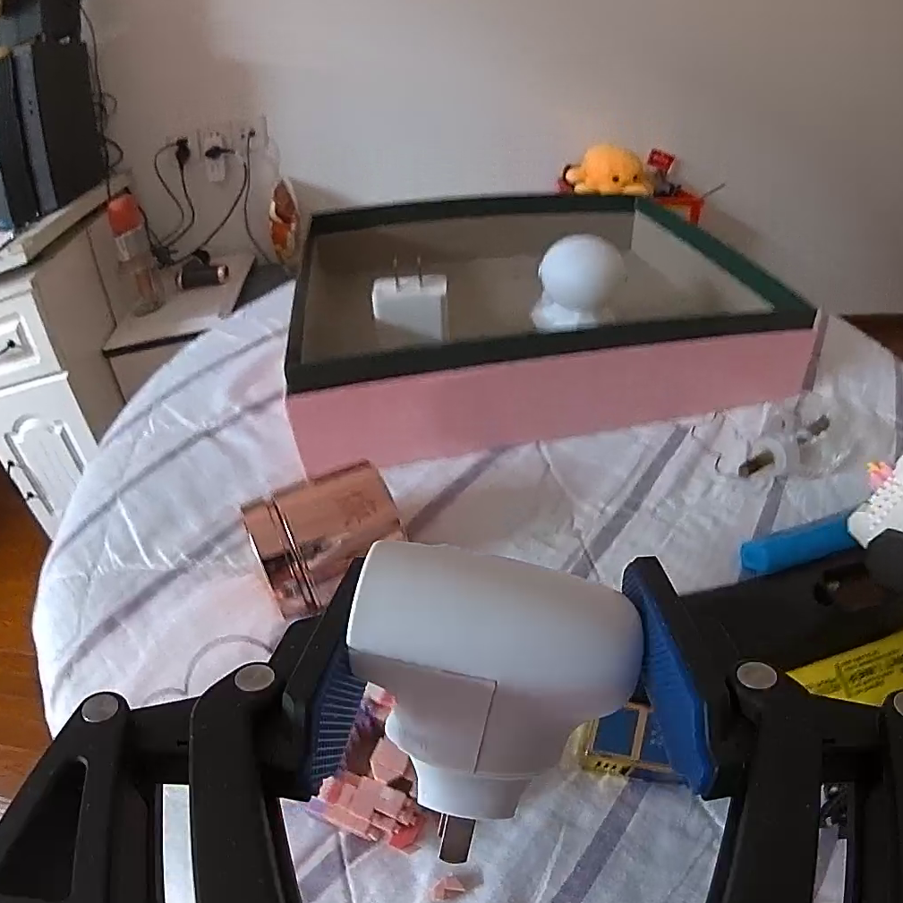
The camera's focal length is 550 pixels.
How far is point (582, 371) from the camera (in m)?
0.248
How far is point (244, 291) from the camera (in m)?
1.132
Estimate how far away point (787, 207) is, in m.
1.529
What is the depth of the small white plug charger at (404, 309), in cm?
29.4
